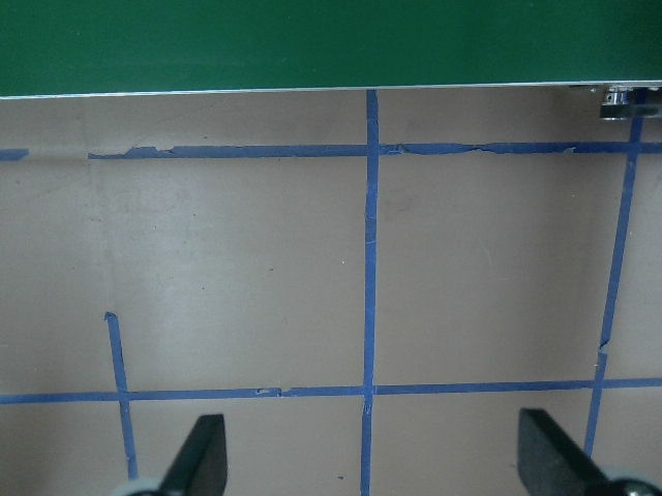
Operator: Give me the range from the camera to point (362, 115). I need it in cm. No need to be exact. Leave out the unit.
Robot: 42
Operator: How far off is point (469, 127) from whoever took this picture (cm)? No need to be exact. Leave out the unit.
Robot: 42
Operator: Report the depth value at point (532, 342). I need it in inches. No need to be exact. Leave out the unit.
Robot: 19
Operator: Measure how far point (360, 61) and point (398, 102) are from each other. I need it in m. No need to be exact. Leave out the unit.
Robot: 0.09
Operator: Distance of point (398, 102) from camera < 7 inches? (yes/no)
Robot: No
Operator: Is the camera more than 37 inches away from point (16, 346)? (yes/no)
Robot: No
